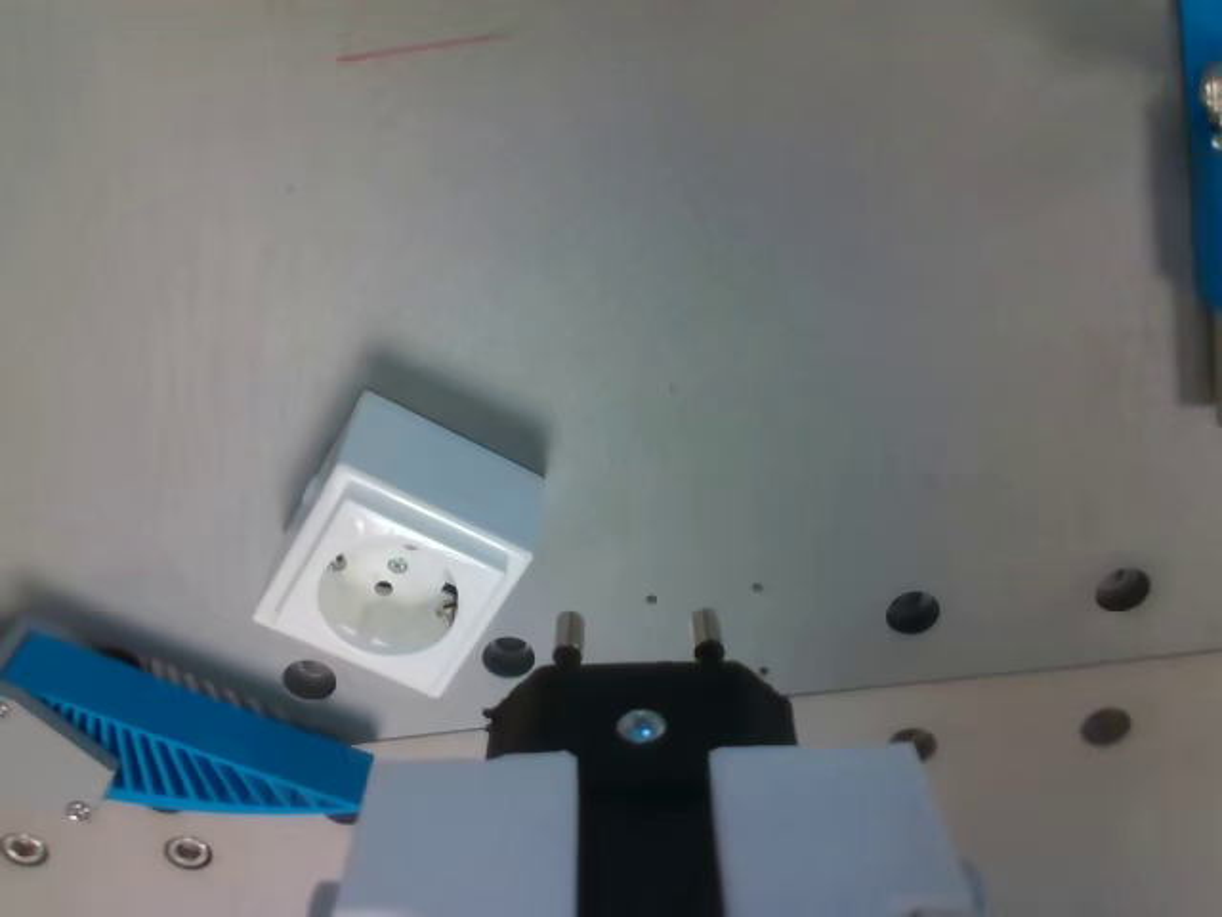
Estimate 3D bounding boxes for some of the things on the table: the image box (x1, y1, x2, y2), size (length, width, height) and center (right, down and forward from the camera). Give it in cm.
1. white power socket: [254, 392, 542, 697]; [6.1, 6.0, 5.0]; [-6.1, 2.4, 34.9] cm

